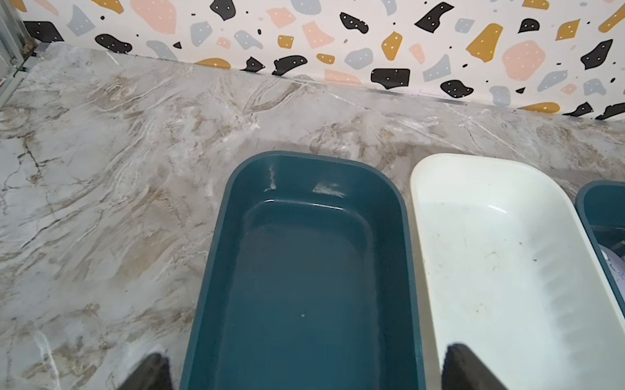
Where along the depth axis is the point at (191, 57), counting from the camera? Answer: approx. 19.9 inches
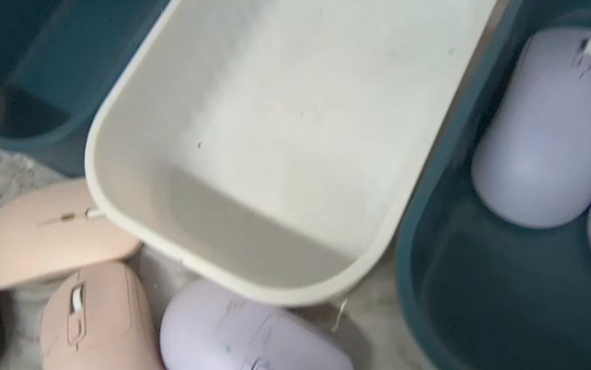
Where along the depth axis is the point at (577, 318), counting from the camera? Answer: approx. 8.1 inches
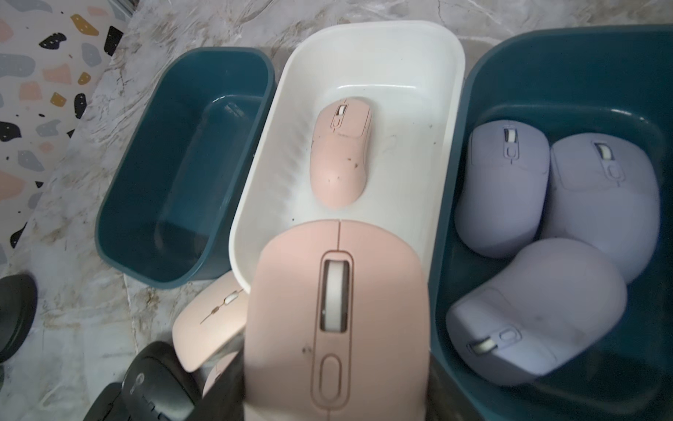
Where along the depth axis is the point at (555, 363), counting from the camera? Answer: approx. 6.1 inches
